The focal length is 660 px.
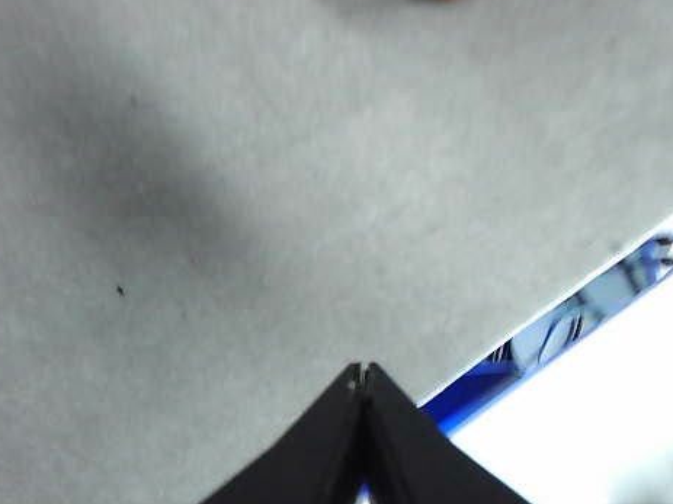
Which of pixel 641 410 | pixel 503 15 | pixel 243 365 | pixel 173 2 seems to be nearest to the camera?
pixel 243 365

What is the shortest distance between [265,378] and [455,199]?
0.168 metres

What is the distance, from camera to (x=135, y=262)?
0.389 m

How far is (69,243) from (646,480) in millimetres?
372

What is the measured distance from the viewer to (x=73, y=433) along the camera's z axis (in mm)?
360

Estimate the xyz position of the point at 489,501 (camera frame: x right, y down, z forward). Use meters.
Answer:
(0.018, 0.030, 0.080)

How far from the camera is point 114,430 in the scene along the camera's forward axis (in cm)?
36.3

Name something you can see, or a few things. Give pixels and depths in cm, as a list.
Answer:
- table (178,195): 40.4 cm

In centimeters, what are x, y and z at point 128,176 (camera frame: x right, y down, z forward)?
(-12.4, -4.5, 40.2)

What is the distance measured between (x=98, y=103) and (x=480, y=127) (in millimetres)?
247

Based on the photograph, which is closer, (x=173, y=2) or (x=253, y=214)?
(x=253, y=214)

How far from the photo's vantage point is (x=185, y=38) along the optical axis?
1.423 feet

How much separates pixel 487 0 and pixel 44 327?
1.208ft

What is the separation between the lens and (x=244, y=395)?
37.8 cm

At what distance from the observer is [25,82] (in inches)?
16.10

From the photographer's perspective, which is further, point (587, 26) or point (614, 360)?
point (587, 26)

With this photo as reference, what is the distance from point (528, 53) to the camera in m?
0.472

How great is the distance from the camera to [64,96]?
41.0 cm
